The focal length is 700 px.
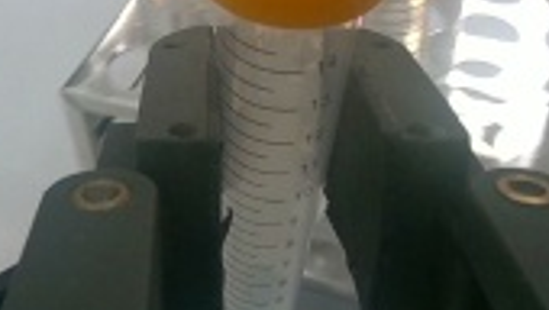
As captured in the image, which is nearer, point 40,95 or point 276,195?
point 276,195

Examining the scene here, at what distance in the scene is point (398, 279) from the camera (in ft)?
0.273

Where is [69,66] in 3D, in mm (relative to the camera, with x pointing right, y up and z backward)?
(-93, 40, -309)

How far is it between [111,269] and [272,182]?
31 millimetres

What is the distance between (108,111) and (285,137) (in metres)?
0.121

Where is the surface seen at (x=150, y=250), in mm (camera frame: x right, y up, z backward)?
(-11, -8, -63)

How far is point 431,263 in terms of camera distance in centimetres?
8.3

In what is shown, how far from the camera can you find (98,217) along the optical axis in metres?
0.068

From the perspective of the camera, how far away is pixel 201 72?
8.3cm

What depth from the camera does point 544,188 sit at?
7.6 cm

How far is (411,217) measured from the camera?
0.080 metres

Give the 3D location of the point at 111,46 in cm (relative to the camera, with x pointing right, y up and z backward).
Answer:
(-4.9, 3.2, -20.5)

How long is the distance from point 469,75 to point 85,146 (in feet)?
0.369

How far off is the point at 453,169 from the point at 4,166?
0.227 metres

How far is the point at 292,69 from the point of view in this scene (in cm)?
7.1

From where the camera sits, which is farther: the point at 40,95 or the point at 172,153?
the point at 40,95

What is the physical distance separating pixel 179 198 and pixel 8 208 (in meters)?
0.199

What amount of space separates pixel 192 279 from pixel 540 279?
0.037 metres

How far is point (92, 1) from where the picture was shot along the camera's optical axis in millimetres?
343

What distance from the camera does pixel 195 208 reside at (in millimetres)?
77
